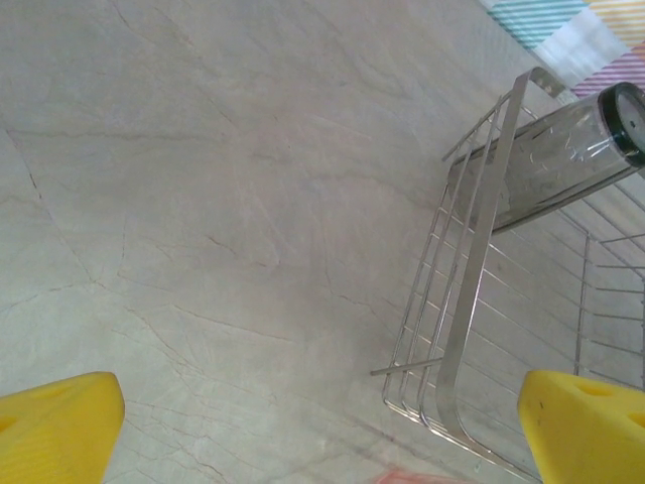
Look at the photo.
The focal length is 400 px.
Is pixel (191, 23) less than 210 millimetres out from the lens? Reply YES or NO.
NO
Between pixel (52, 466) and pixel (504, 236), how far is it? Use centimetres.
43.4 centimetres
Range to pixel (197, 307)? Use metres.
0.265 metres
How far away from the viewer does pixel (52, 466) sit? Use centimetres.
7.0 centimetres
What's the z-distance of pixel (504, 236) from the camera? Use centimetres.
42.3 centimetres
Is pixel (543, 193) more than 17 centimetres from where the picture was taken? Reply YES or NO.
YES
